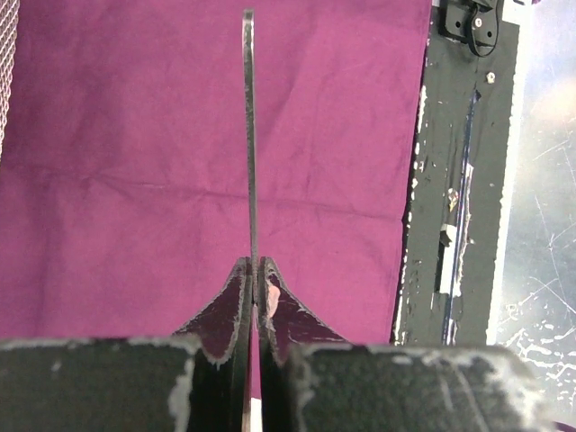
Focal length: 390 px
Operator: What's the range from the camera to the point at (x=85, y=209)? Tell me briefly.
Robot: From where the picture was taken, the point at (x=85, y=209) is about 277 mm away.
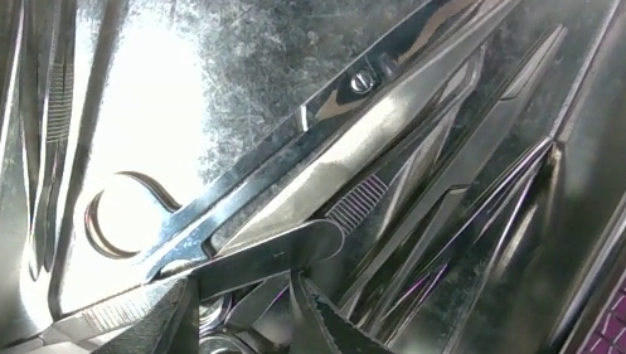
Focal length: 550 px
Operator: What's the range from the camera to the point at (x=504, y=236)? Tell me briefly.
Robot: From where the picture was taken, the point at (x=504, y=236) is about 148 mm away.
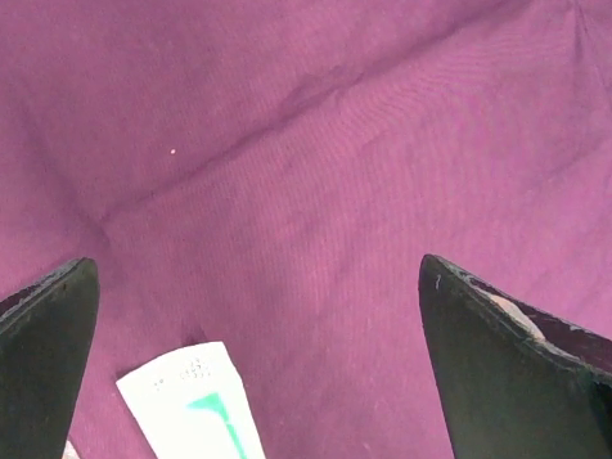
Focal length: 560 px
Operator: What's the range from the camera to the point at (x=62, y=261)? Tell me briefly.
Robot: From where the picture was taken, the point at (x=62, y=261) is about 269 mm away.
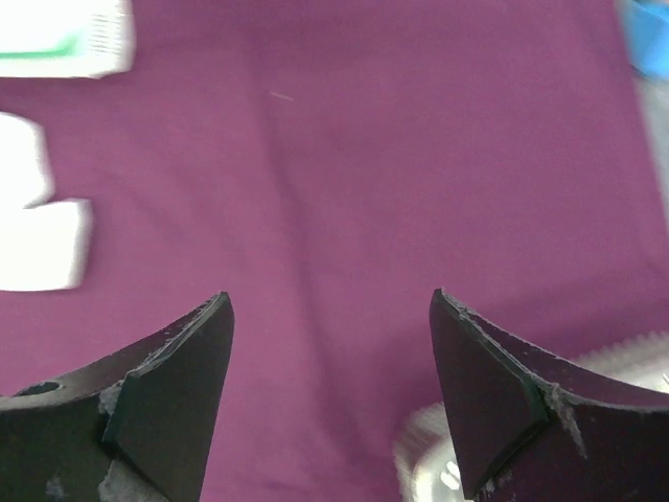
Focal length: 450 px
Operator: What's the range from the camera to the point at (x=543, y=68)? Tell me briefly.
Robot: From where the picture was taken, the point at (x=543, y=68) is about 343 mm away.
